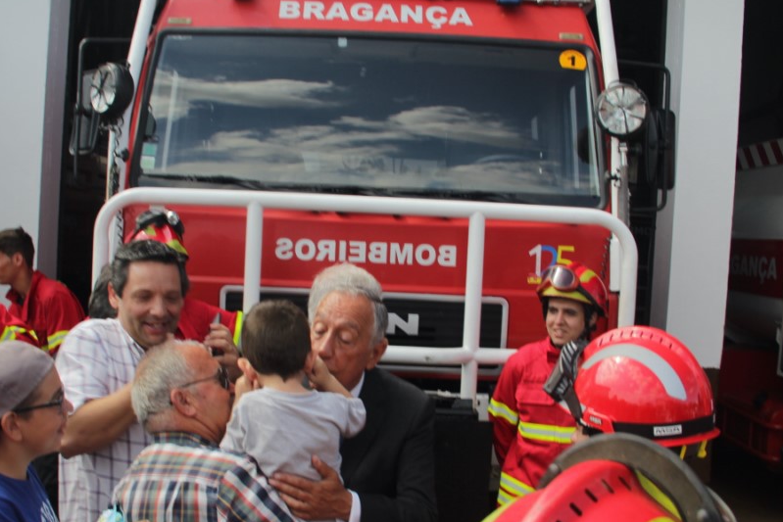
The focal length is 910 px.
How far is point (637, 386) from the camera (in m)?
1.718
